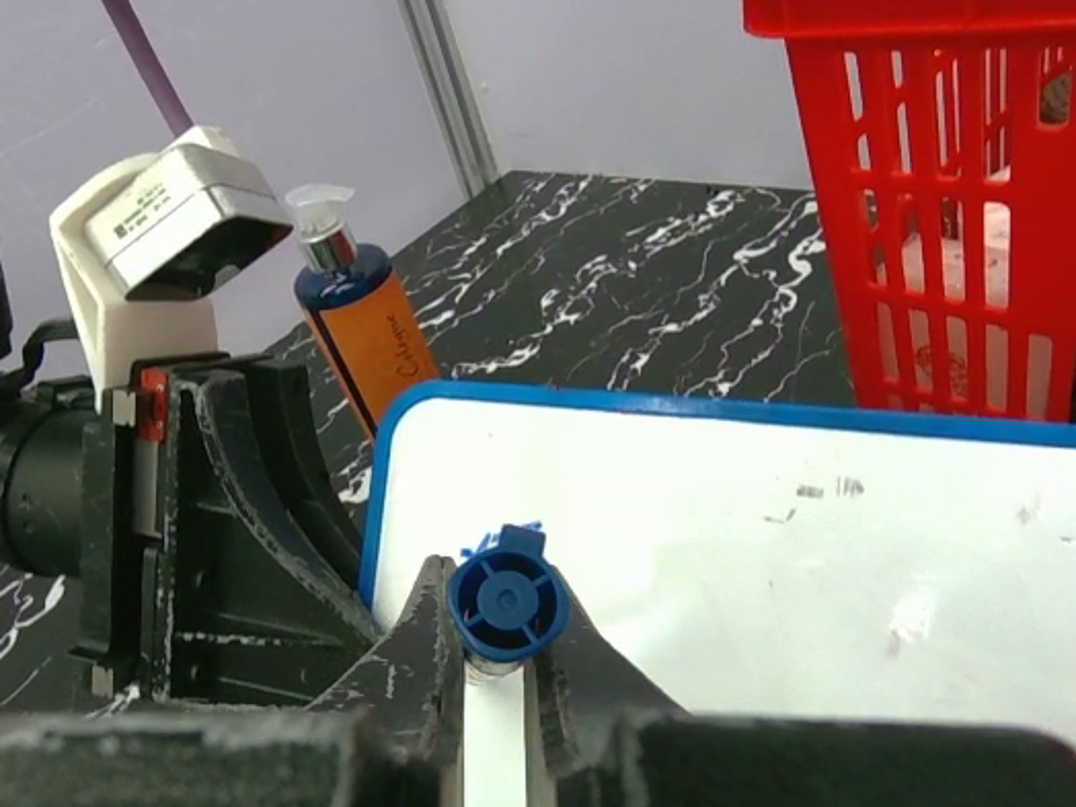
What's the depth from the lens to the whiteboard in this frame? 20.8 cm.
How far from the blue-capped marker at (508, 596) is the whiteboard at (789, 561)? 13.5 cm.
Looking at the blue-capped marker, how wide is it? 1.4 cm.
